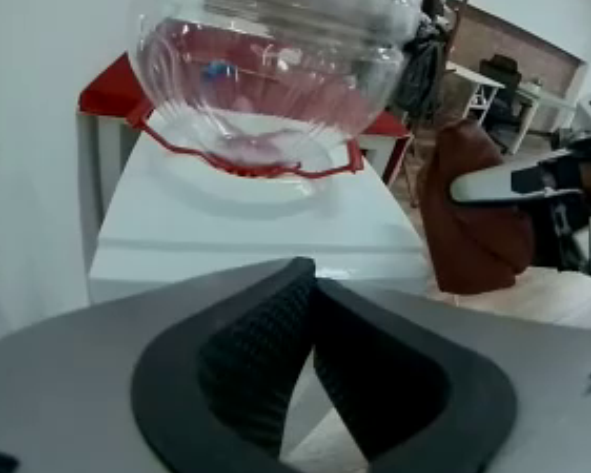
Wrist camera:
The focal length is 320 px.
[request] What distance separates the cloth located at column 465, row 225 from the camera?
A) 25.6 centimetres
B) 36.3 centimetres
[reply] A)
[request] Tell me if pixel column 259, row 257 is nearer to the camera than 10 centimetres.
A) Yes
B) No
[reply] B)
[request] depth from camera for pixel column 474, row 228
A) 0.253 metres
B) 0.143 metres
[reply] A)
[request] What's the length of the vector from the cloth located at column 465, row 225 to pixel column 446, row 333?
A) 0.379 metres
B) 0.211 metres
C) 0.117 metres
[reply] B)
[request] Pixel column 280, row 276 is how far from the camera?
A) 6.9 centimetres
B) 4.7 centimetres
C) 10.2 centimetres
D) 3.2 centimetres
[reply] C)
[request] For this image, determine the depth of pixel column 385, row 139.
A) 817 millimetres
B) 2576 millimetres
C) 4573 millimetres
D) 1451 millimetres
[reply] A)
